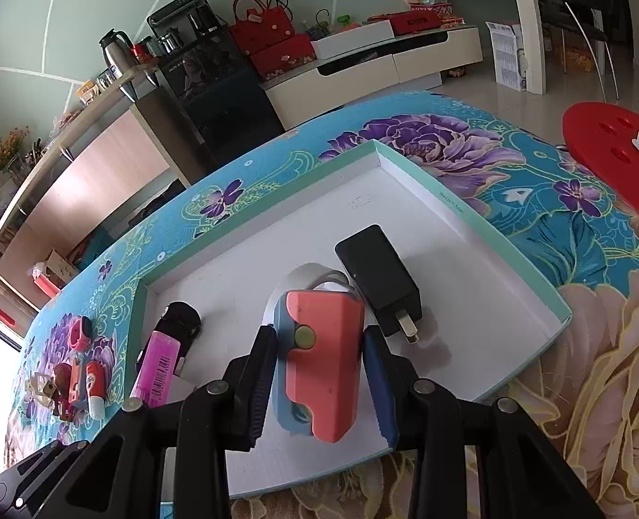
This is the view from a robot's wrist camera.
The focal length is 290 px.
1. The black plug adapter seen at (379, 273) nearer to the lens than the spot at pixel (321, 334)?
no
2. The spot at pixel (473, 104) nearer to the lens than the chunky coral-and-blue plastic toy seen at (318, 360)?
no
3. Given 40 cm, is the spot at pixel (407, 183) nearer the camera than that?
yes
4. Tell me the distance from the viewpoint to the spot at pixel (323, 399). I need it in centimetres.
The spot at pixel (323, 399) sits about 11.2 cm away.
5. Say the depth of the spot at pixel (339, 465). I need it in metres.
0.127 m from the camera.
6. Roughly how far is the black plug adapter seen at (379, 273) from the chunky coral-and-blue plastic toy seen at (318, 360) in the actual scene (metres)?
Around 0.059 m, point to point.
